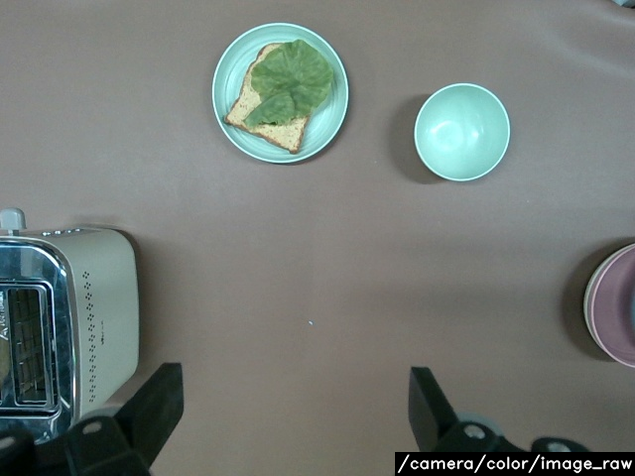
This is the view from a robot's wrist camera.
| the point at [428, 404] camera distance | 122 millimetres |
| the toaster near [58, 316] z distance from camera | 433 millimetres |
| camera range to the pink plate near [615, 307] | 589 millimetres |
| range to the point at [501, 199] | 599 millimetres |
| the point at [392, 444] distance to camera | 636 millimetres |
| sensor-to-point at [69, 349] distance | 439 millimetres |
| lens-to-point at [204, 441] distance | 636 millimetres |
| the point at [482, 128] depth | 567 millimetres |
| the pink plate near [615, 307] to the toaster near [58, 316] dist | 770 millimetres |
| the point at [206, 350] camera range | 620 millimetres |
